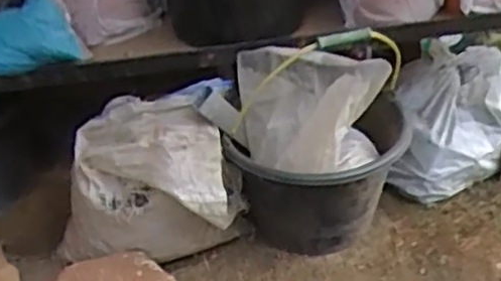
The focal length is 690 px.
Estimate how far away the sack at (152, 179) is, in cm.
104.9
